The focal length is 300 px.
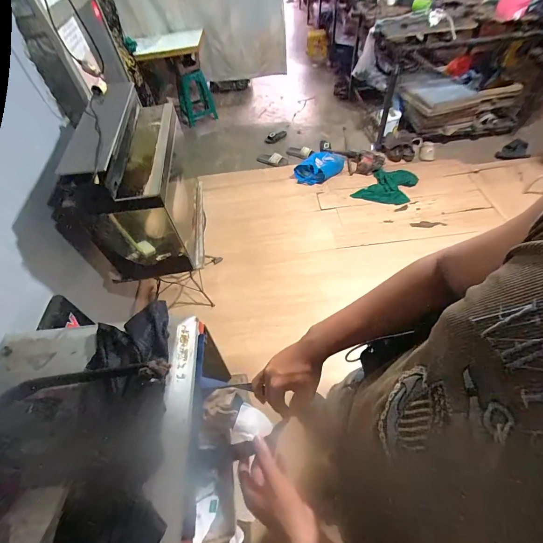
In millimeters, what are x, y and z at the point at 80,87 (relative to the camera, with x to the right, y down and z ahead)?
(-849, -818, 1322)

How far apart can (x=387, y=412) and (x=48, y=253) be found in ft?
5.886

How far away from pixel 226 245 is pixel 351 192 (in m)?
1.130

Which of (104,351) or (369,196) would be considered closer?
(104,351)

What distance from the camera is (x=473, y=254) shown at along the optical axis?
0.401m

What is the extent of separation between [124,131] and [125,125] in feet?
0.074

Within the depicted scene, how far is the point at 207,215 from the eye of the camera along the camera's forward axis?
2038mm

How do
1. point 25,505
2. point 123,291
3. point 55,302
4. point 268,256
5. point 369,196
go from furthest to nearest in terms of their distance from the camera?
point 369,196
point 268,256
point 123,291
point 55,302
point 25,505

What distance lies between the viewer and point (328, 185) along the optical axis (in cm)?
253.5

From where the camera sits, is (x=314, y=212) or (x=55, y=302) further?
(x=314, y=212)

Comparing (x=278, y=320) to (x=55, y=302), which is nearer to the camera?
(x=55, y=302)

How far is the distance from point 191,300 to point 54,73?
1244 millimetres

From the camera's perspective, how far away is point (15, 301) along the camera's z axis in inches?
38.48

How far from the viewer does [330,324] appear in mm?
487

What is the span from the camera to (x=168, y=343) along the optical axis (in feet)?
1.732

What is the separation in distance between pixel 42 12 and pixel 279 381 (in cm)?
154.9

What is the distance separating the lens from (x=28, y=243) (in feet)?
4.861

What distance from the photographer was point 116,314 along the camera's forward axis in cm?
184.6

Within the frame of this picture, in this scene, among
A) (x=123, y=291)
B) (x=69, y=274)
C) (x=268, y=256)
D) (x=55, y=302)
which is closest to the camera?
(x=55, y=302)

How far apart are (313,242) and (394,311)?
67.56 inches

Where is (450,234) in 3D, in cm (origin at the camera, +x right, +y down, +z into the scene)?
(128.9, -26.6, 213.6)

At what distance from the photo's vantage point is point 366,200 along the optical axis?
2350 mm

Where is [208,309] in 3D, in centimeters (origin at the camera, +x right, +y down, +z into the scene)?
(-36.9, 22.1, 175.0)
